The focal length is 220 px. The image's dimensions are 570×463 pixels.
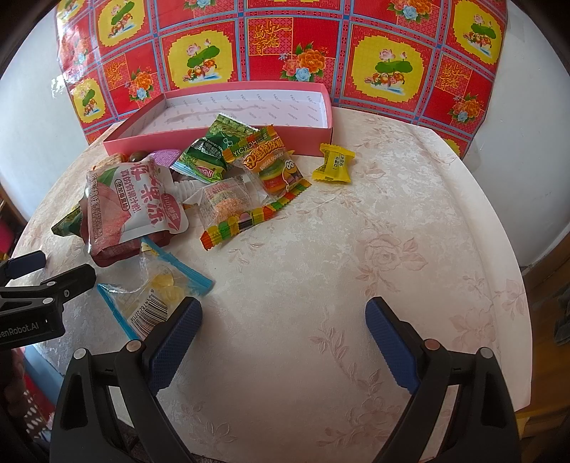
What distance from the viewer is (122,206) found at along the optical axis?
110 mm

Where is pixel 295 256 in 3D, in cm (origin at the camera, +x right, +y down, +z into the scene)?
(0.6, 1.1, 13.6)

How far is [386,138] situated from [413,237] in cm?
15.5

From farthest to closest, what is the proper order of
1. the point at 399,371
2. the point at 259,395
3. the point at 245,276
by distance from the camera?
the point at 245,276
the point at 259,395
the point at 399,371

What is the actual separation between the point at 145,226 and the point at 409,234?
7.05 inches

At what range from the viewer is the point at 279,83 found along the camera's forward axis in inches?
10.87

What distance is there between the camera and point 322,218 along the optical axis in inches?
6.04

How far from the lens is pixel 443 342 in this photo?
0.323ft

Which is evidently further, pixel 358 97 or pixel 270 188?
pixel 358 97

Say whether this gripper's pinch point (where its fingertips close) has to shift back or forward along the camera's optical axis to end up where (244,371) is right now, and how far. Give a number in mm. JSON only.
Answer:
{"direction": "back", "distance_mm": 33}

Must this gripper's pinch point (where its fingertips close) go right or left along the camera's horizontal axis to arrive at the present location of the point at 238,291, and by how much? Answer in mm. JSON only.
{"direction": "left", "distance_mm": 28}

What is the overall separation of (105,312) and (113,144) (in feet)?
0.67

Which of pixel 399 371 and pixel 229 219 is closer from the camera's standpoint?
pixel 399 371

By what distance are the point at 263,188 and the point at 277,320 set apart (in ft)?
0.30

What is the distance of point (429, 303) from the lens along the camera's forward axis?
0.11 meters

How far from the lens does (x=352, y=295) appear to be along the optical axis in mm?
121

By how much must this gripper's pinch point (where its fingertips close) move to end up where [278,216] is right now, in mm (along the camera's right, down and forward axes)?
(-6, -52, 25)

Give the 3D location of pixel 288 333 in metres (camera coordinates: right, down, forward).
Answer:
(0.002, 0.050, 0.108)

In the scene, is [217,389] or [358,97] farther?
[358,97]

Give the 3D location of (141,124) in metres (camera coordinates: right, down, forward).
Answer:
(-0.223, -0.179, 0.252)

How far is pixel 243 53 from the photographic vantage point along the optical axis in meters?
0.24

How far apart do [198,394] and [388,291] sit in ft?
0.41

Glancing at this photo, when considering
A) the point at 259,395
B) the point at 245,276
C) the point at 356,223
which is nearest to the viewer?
the point at 259,395

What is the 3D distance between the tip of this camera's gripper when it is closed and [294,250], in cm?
3.1

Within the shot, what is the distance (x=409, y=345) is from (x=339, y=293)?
58 mm

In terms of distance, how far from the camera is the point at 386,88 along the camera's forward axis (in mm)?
256

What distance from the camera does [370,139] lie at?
227 millimetres
